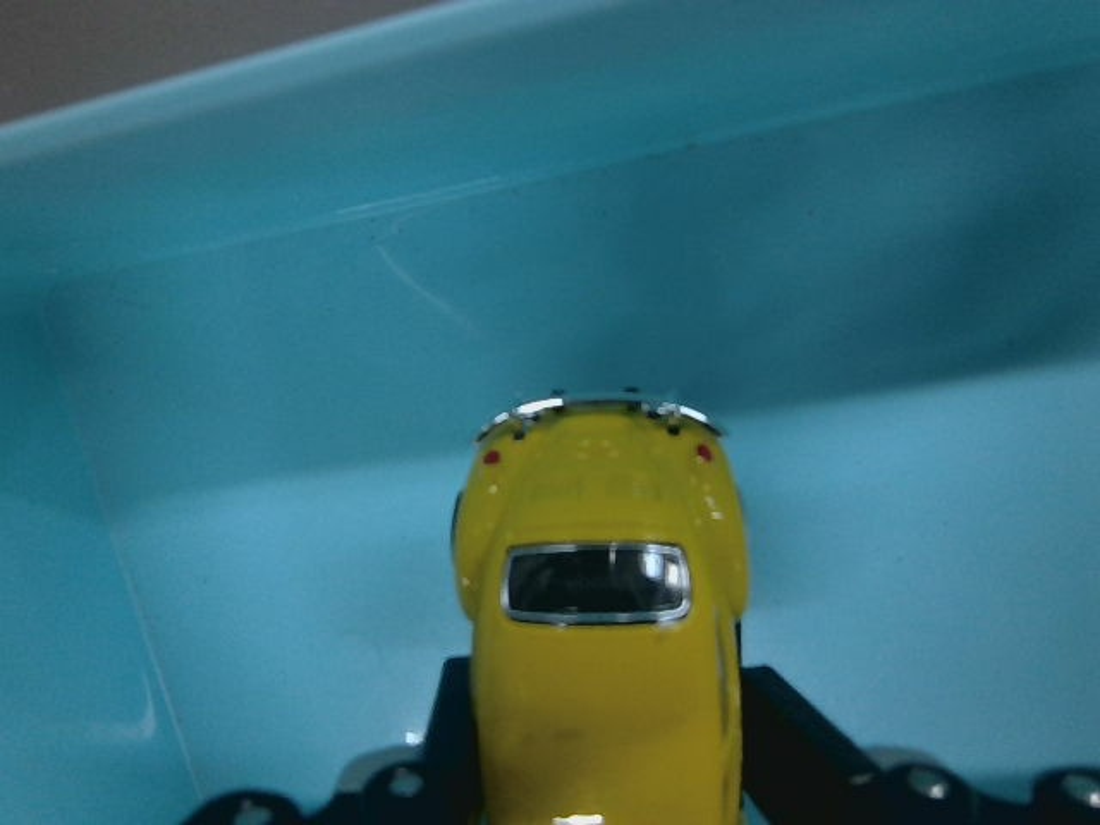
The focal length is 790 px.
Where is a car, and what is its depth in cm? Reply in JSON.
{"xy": [602, 554], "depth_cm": 12.6}
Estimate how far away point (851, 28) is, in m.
0.128
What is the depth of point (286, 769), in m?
0.226
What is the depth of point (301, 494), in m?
0.206
